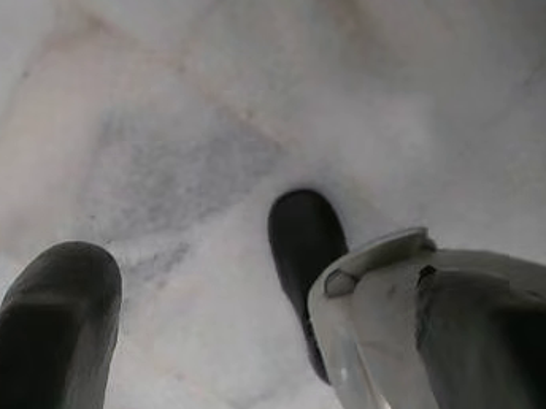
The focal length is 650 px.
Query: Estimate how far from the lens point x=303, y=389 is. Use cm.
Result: 64.8cm, roughly.
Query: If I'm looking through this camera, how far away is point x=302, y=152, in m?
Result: 0.629m from the camera.
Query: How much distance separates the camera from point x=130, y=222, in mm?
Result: 629mm or so.
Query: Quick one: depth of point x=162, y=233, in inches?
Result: Somewhere near 24.8in.
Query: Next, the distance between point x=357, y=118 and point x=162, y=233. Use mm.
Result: About 220mm, straight-line.
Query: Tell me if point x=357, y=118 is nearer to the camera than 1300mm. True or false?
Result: True.
